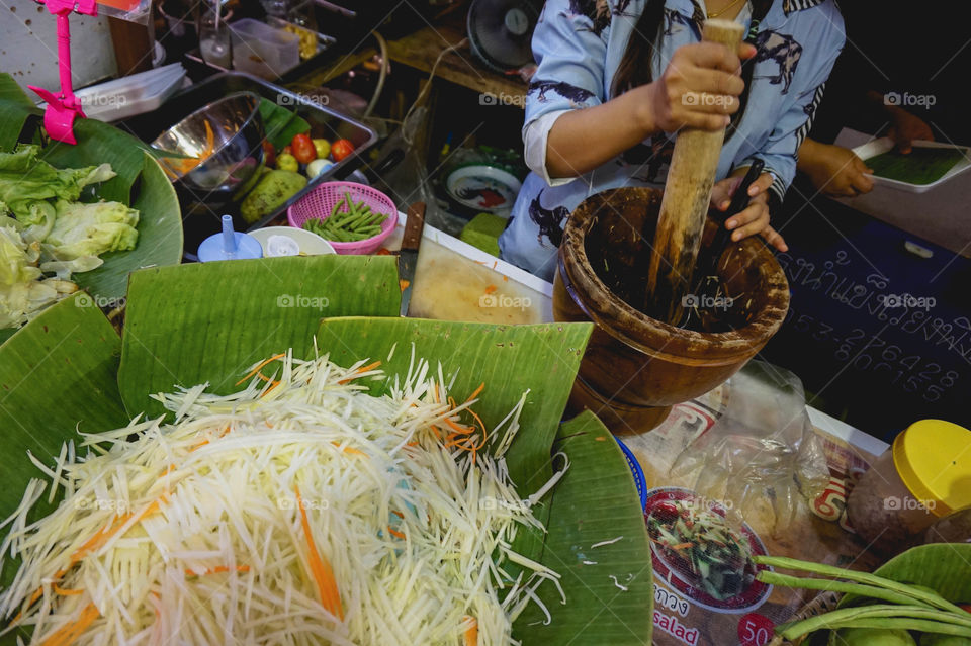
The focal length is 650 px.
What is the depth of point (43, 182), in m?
0.67
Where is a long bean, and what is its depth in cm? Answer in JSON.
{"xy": [856, 578], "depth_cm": 45.8}
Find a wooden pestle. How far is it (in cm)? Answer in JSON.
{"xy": [687, 202], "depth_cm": 57.6}
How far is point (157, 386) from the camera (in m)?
0.49
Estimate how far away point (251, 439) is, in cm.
46.1
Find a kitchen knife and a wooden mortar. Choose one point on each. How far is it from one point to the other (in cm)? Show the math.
Kitchen knife: pixel (410, 251), depth: about 78.2 cm
Wooden mortar: pixel (638, 340), depth: about 51.0 cm
Offset in the image plane: about 23.5 cm
Depth offset = 78.2 - 51.0 = 27.2 cm
Distance = sqrt(offset in the image plane^2 + depth offset^2) = sqrt(23.5^2 + 27.2^2) = 35.9 cm
